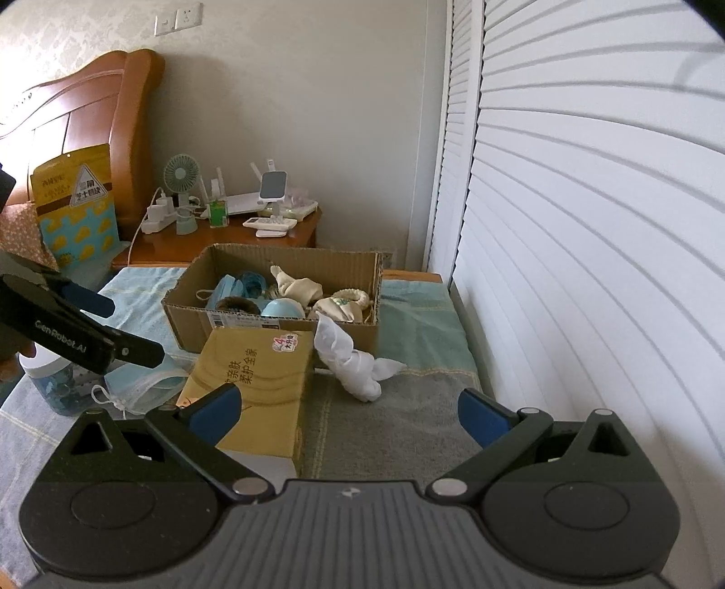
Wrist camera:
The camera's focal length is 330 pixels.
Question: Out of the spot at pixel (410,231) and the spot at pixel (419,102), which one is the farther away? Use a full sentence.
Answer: When the spot at pixel (410,231) and the spot at pixel (419,102) are compared by camera distance, the farther is the spot at pixel (410,231).

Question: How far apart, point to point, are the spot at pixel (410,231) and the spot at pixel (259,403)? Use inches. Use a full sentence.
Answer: The segment joining the spot at pixel (410,231) and the spot at pixel (259,403) has a length of 34.8 inches.

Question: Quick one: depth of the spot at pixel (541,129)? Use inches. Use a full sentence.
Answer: The spot at pixel (541,129) is at a depth of 8.9 inches.

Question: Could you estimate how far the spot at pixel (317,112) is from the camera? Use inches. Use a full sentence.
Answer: The depth of the spot at pixel (317,112) is 33.0 inches.

